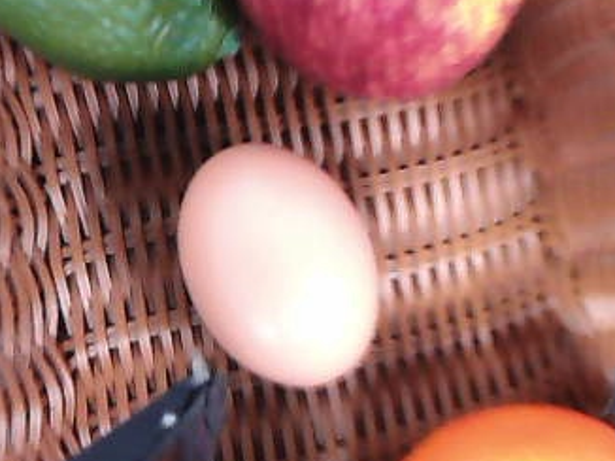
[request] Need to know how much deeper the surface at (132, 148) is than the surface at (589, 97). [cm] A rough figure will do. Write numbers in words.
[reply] three centimetres
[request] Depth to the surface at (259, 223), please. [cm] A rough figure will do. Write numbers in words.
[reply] nineteen centimetres
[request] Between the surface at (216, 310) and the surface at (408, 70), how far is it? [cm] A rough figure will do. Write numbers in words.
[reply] seven centimetres
